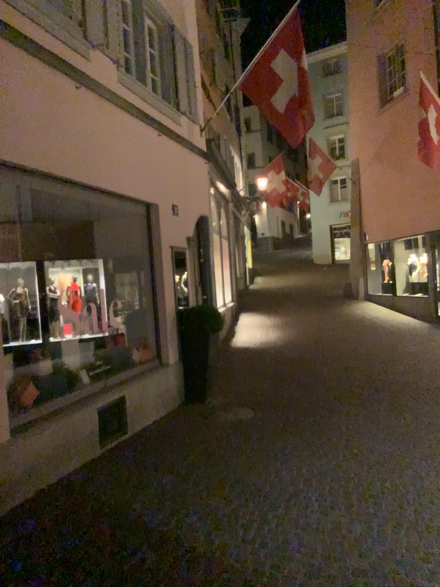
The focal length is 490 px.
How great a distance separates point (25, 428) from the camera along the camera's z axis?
390 cm

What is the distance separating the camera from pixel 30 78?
4105 mm

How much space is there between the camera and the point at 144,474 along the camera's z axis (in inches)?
168

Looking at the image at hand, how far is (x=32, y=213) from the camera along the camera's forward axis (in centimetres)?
468

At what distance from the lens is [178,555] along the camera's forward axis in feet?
10.0

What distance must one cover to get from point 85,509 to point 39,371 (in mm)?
1443

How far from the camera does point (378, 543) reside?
10.8ft

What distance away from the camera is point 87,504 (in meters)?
3.71

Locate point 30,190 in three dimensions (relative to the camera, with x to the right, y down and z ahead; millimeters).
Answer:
(-1689, -863, 4387)

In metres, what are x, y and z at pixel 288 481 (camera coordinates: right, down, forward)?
(0.60, 1.66, 4.20)

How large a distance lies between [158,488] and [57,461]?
36.7 inches

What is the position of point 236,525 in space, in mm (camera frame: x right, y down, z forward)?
(120, 1671, 3453)

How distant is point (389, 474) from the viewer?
14.5 ft

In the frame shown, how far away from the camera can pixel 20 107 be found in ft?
13.1
